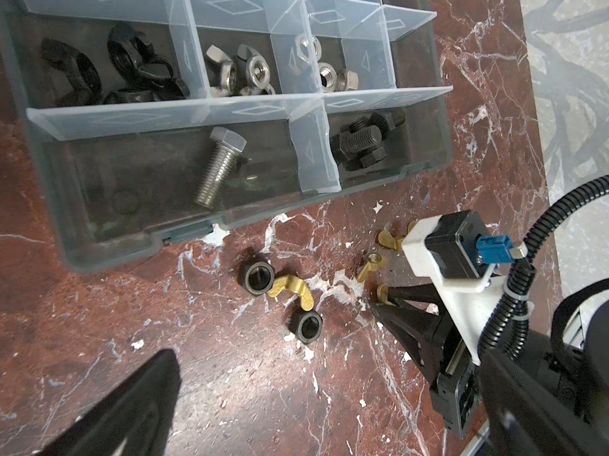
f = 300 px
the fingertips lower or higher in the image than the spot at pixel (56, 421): higher
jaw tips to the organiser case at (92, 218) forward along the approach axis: 3.6 inches
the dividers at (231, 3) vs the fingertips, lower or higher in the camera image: higher
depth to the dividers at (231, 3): 7.4 inches
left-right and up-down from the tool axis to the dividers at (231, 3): left 2.4 inches, up 4.2 inches
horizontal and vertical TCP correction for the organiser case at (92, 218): left 5.4 inches, up 0.0 inches
